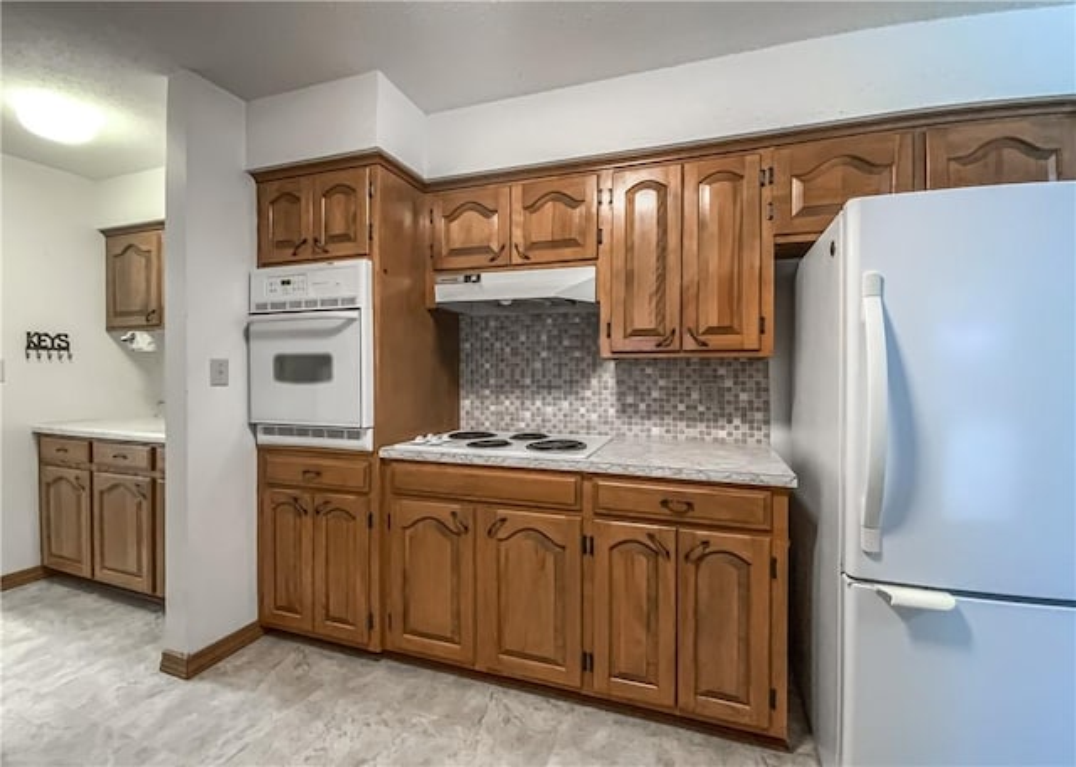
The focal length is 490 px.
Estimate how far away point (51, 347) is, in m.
2.96
